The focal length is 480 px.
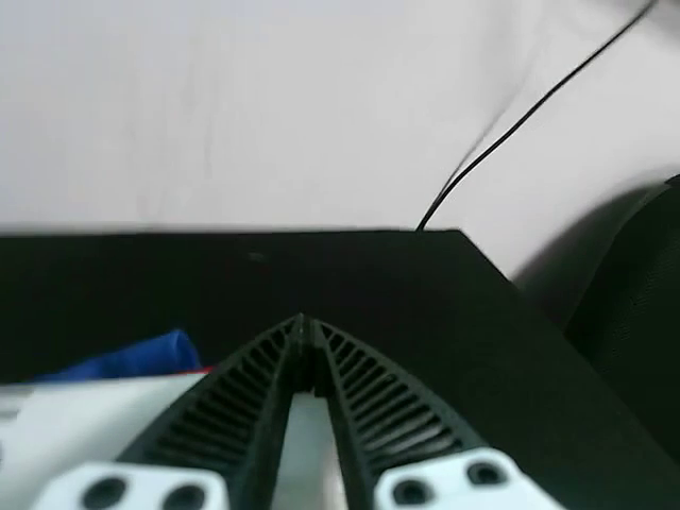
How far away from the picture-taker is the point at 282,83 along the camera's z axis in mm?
276

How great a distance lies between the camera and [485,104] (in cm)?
34.0

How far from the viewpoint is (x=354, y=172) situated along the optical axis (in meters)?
0.339

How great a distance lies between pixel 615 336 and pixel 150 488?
1.416 ft

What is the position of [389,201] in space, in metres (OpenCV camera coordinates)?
(0.031, -0.042, 0.369)

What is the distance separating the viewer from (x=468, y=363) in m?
0.306

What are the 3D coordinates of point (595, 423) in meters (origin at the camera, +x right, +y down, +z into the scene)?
(0.154, 0.105, 0.301)

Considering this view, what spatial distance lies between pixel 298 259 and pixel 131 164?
0.119m

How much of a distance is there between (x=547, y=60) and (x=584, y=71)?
0.039 metres

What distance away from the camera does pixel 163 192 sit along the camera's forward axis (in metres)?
0.292

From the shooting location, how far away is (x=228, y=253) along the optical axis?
313 millimetres

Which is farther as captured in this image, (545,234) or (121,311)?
(545,234)

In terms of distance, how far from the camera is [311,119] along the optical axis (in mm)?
299

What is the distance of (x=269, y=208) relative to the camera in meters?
0.331

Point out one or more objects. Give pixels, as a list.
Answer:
- black cable (512,130)
- white shirt (74,426)
- blue shirt (129,356)

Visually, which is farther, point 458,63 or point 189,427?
point 458,63

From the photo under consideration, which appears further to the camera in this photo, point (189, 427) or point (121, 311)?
point (121, 311)
